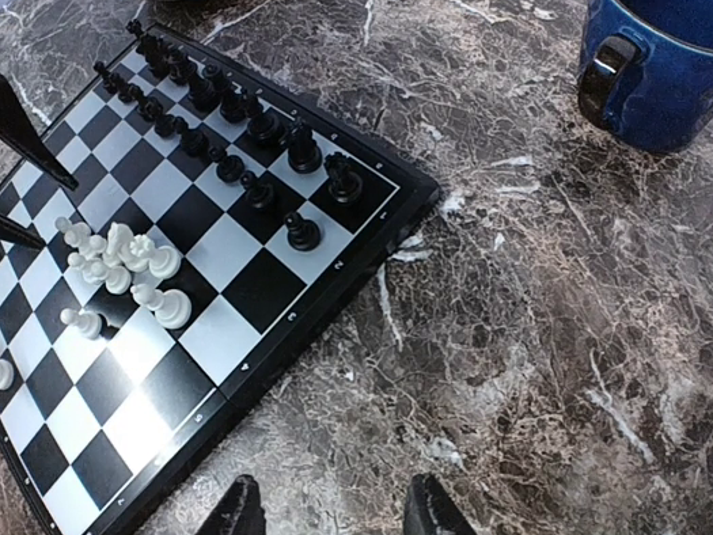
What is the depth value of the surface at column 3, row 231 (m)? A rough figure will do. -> About 0.19 m
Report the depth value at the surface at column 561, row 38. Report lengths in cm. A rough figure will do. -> About 26 cm
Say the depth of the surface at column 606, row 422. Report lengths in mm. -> About 182 mm
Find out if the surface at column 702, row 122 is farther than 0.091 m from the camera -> Yep
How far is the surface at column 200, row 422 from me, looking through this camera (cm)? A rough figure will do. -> About 20 cm
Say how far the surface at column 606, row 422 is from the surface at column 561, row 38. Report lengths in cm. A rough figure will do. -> About 23 cm
